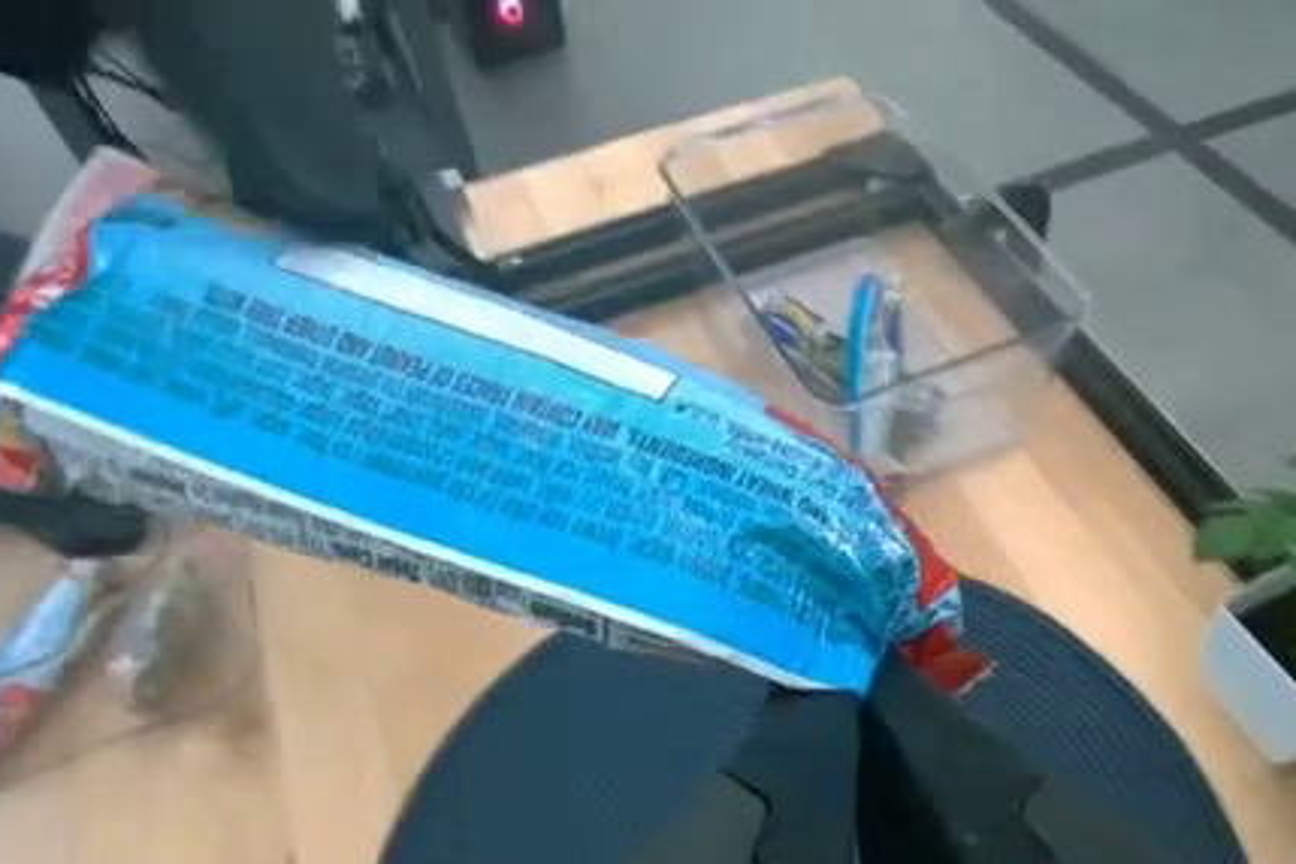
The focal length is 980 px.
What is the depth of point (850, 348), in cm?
54.7
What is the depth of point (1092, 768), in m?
0.451
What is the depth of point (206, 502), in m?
0.107
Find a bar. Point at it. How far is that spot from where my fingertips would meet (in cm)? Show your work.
Where the fingertips would meet: pixel (859, 707), depth: about 10.9 cm
Bar: pixel (430, 424), depth: about 10.3 cm
Forward = object depth - fingertip depth = 10.3 - 10.9 = -0.6 cm
Right of the fingertips: about -4.6 cm
Down from the fingertips: about -3.1 cm
Distance = sqrt(forward^2 + right^2 + down^2) = sqrt((-0.6)^2 + (-4.6)^2 + (-3.1)^2) = 5.6 cm
